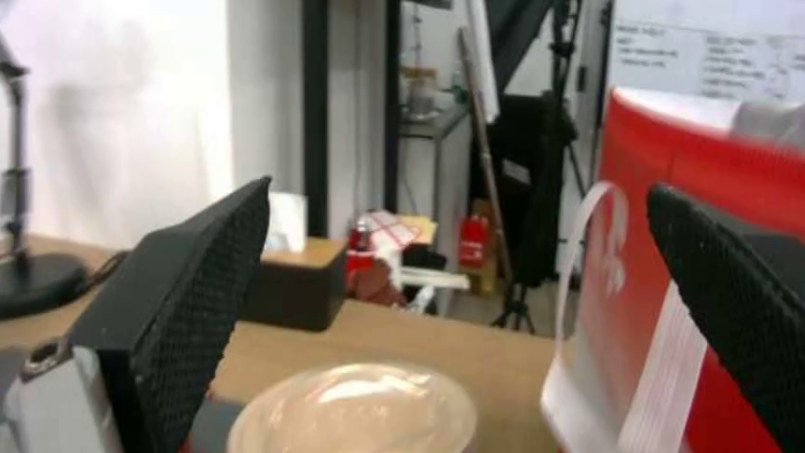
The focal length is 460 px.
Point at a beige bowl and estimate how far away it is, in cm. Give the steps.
Pixel: (361, 421)
Endpoints: (230, 432), (476, 417)
Apparent size = sqrt((476 - 230)**2 + (432 - 417)**2) = 246 px
Physical size ~ 21.6 cm
Depth = focal length * physical size / apparent size = 460 * 21.6 / 246 = 40.4 cm
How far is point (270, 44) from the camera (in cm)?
82.9
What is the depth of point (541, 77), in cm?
240.9
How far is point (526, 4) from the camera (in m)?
1.14
